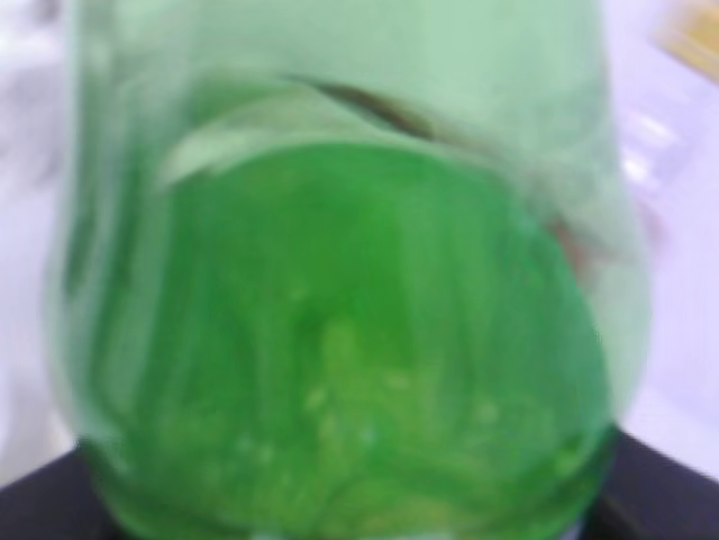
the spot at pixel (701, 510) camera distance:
5.7 cm
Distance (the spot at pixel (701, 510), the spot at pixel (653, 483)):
0.7 cm
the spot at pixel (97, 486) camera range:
6.6 cm
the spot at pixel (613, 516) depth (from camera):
5.7 cm
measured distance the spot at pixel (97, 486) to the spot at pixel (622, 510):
5.9 cm
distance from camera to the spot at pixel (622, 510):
5.8 cm
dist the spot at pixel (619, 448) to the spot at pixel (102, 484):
6.5 cm
